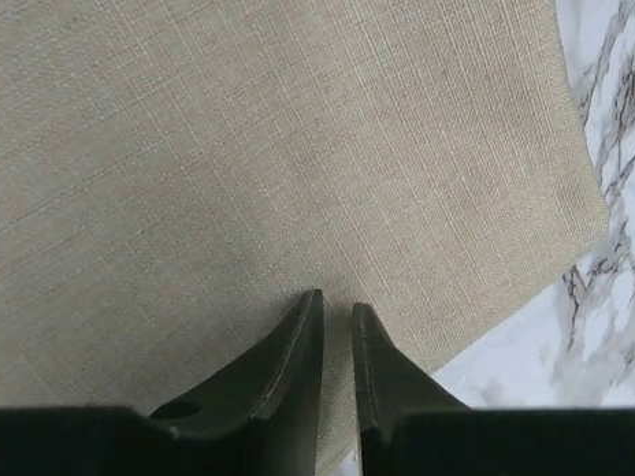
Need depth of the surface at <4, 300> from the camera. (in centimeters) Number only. 12.7
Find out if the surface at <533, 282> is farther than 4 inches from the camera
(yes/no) yes
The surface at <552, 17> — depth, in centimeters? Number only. 16.7
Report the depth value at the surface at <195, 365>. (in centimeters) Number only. 14.5
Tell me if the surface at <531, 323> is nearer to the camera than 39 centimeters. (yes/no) yes
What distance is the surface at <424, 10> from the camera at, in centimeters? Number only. 15.1
